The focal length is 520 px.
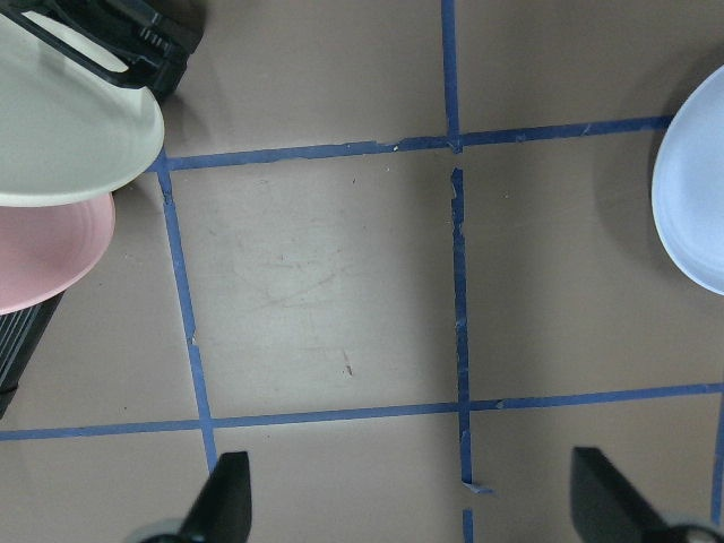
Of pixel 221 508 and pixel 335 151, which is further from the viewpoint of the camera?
pixel 335 151

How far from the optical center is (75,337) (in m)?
0.468

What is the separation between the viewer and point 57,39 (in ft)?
1.116

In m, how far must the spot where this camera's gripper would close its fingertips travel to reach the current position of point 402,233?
0.296

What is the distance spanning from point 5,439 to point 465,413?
0.437 meters

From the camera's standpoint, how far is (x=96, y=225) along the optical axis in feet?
1.252

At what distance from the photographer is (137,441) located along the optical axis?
0.495 metres

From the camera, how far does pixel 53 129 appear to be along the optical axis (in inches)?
13.03

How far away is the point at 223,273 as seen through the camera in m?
0.452

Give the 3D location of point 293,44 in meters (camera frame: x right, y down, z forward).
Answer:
(-0.057, -0.174, 0.403)

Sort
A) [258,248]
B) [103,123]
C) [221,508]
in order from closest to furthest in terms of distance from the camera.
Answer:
[221,508], [103,123], [258,248]

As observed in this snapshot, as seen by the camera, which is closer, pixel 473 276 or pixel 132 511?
pixel 473 276

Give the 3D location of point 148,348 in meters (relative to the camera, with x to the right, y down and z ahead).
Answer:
(-0.196, 0.071, 0.471)

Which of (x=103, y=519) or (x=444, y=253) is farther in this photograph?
(x=103, y=519)

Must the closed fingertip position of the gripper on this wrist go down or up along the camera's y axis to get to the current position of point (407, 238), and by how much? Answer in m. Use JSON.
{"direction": "up", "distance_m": 0.086}

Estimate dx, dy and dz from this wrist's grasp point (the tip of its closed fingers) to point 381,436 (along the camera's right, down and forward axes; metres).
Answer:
(0.002, 0.097, 0.332)

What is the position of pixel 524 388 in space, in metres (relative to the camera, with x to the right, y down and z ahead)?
(0.144, 0.108, 0.479)

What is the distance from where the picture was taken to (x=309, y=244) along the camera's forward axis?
0.445m

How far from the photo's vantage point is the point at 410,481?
1.657 ft

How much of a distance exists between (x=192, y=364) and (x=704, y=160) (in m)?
0.468

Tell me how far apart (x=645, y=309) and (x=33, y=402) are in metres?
0.563

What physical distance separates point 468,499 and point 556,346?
6.90 inches

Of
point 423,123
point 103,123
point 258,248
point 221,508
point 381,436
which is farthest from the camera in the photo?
point 381,436

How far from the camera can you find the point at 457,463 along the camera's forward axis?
1.639ft

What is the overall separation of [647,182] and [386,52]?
238 mm

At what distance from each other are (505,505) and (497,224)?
27.9cm

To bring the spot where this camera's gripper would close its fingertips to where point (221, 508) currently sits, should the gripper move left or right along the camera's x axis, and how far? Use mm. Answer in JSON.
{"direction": "left", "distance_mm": 45}
